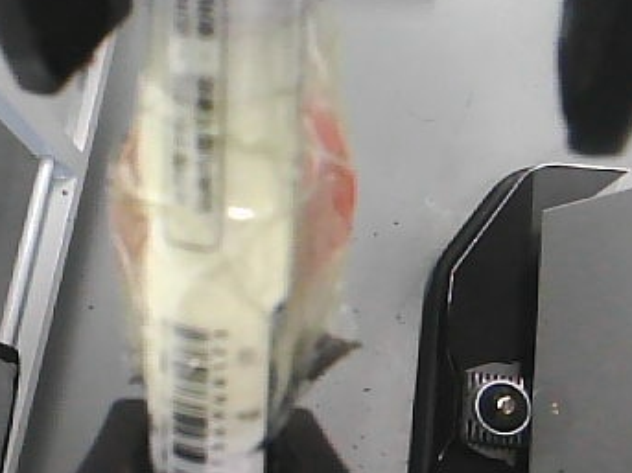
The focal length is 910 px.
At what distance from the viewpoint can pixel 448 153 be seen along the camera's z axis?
1.08 meters

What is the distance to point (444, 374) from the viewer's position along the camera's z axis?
3.028 feet

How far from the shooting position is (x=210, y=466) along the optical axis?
3.76 inches

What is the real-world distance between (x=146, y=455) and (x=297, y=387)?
0.060 ft

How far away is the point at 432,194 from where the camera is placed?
106.9 cm

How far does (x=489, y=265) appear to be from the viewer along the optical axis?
0.93 meters

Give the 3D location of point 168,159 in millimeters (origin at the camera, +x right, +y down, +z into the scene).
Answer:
(-14, -7, 84)

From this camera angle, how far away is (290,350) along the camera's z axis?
0.322 feet

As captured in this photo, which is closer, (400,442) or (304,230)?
(304,230)

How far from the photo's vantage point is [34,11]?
78 mm

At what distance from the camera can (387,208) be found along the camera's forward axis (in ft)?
3.50

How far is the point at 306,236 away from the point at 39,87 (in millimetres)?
31

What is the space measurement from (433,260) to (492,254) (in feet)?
0.39

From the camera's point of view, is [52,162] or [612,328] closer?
[52,162]

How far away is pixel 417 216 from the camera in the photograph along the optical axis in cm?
106.2

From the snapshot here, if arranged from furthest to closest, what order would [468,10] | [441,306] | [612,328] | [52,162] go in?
[468,10]
[441,306]
[612,328]
[52,162]

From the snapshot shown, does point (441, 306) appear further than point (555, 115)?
No

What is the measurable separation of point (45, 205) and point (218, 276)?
57.8 centimetres

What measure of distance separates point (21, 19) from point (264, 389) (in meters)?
0.04

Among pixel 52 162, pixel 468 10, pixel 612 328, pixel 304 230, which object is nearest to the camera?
pixel 304 230

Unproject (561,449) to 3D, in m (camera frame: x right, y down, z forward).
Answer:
(0.198, 0.175, 0.781)

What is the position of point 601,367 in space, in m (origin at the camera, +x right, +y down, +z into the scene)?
(0.219, 0.101, 0.740)

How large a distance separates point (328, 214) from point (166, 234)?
0.02 m
